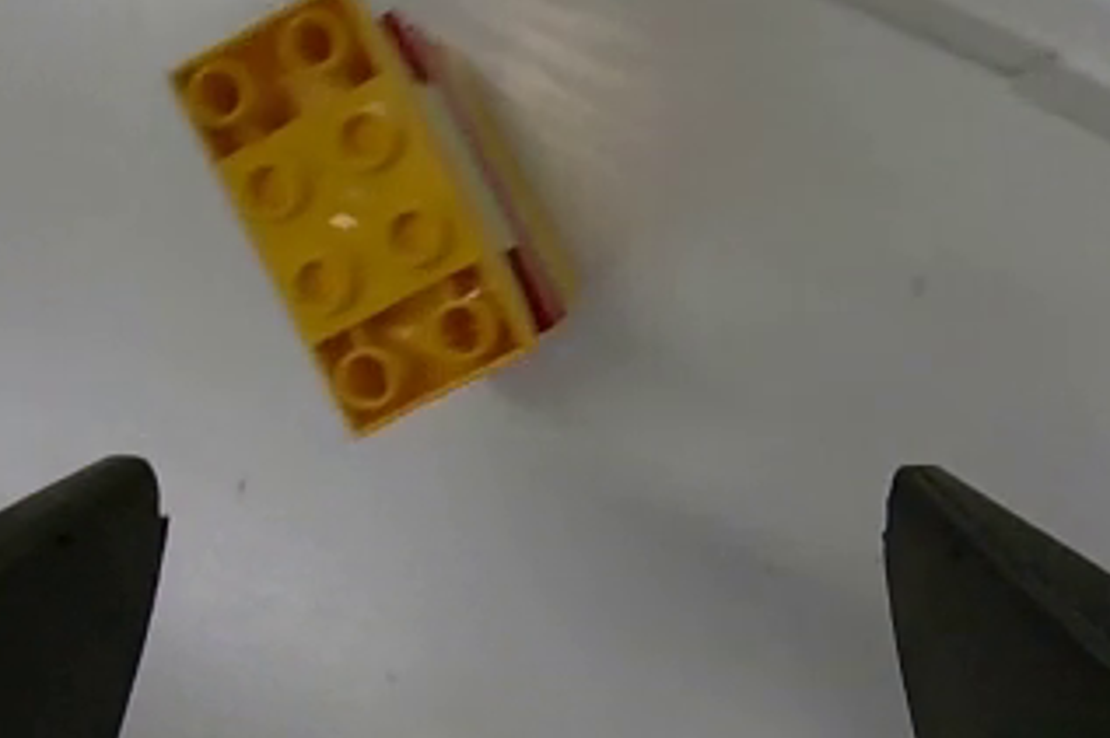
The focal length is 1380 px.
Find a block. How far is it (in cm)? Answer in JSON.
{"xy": [404, 239], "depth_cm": 20.7}
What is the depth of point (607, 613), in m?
0.32
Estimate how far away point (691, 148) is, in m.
0.30
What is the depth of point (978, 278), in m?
0.30
